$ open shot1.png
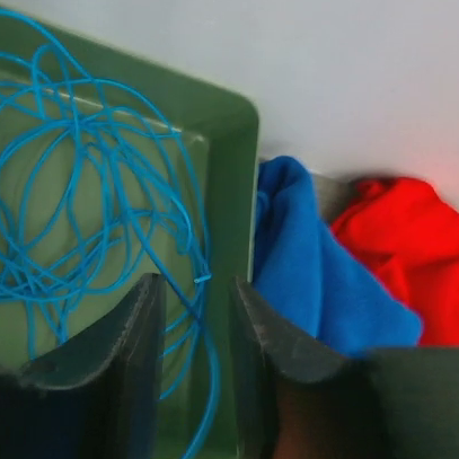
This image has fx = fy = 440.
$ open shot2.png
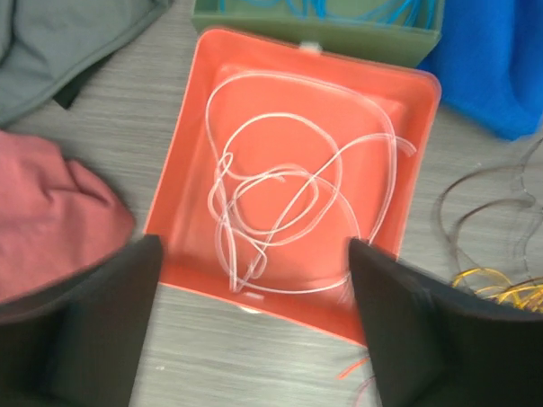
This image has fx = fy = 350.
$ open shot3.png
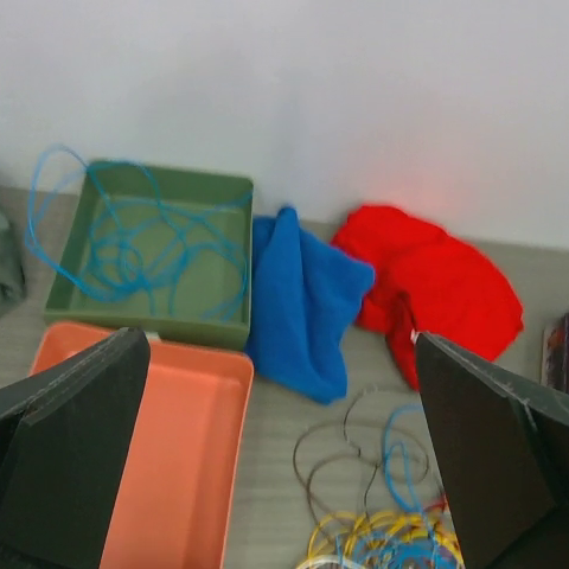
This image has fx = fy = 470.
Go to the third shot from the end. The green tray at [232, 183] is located 13.0 centimetres from the end effector's fingertips.
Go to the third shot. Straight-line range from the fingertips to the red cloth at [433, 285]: 38.6 centimetres.
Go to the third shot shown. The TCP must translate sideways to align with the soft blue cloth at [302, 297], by 1.6 centimetres to the right.
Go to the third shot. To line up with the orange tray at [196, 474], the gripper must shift left.
